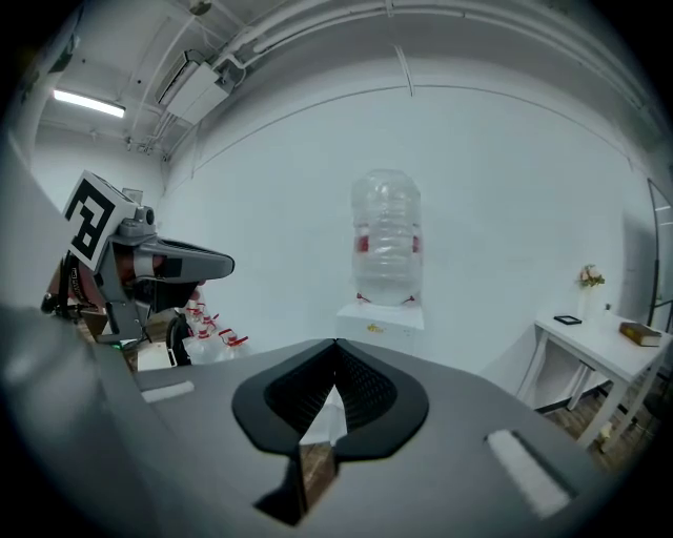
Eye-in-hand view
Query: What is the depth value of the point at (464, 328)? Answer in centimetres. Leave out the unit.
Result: 60.3
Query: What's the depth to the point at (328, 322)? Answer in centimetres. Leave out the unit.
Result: 85.0
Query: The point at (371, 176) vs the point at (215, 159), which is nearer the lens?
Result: point at (371, 176)
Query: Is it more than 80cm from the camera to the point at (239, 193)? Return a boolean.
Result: true
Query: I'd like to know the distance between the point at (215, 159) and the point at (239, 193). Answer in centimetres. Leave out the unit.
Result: 82.7
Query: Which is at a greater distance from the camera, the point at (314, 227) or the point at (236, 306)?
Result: point at (236, 306)
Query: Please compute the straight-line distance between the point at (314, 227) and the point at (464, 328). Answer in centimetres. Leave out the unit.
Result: 91.7
